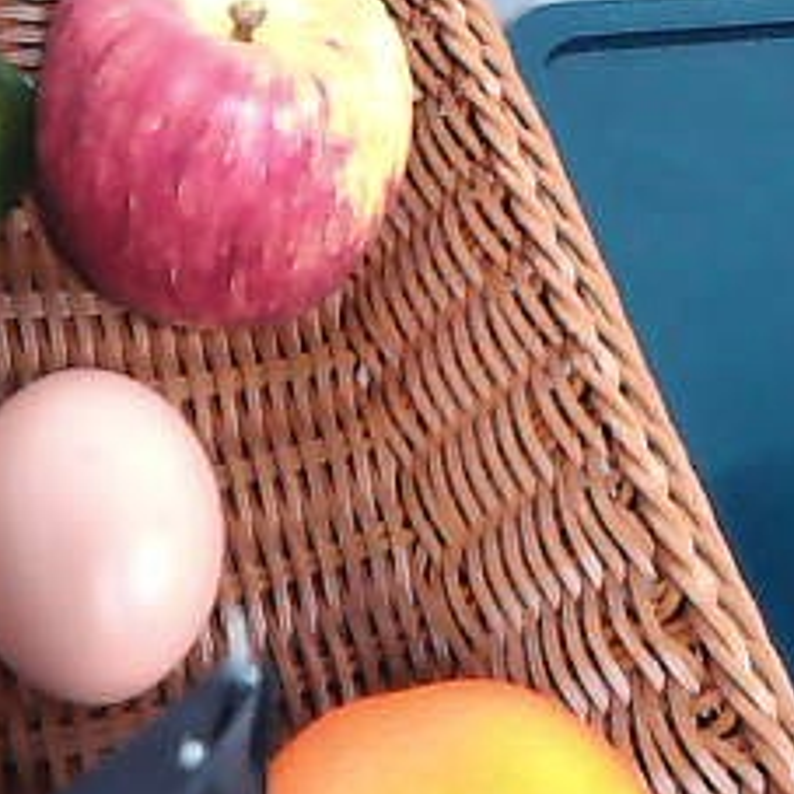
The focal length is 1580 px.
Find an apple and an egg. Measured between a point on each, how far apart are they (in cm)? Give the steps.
Apple: at (222, 78), depth ≈ 28.0 cm
Egg: at (89, 526), depth ≈ 26.3 cm
Gap across the image ≈ 7.9 cm
Depth gap = 28.0 − 26.3 = 1.7 cm
Distance = √(gap across the image² + depth gap²) = √(7.9² + 1.7²) = 8.1 cm
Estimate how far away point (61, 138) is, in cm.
29.0
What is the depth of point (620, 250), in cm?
39.2
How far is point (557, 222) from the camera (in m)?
0.313
